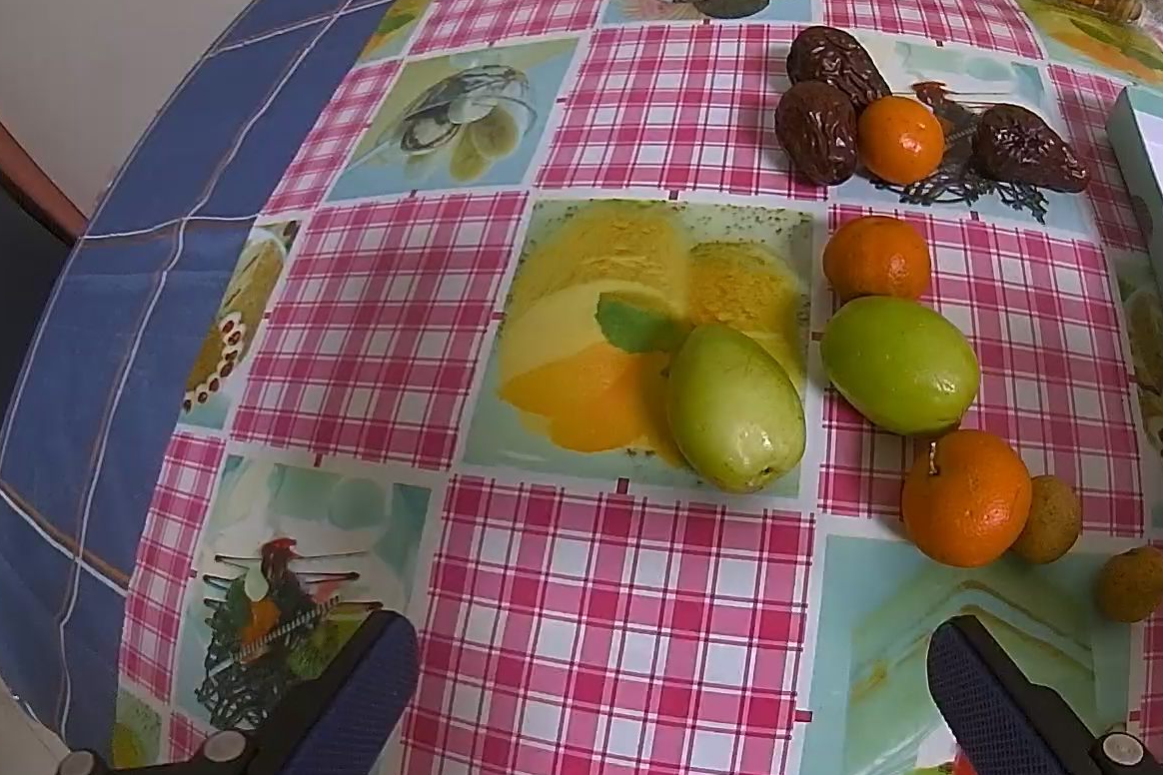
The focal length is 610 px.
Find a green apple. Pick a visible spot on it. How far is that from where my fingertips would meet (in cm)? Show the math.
Where the fingertips would meet: pixel (666, 594), depth: about 13.1 cm
Green apple: pixel (737, 423), depth: about 16.2 cm
Forward = object depth - fingertip depth = 16.2 - 13.1 = 3.1 cm
Right of the fingertips: about 1.9 cm
Down from the fingertips: about -3.8 cm
Distance = sqrt(forward^2 + right^2 + down^2) = sqrt(3.1^2 + 1.9^2 + (-3.8)^2) = 5.3 cm
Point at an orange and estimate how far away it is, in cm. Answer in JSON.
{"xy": [965, 491], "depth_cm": 15.0}
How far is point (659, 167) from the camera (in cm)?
23.9
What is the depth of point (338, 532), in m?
0.201
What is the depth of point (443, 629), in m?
0.185
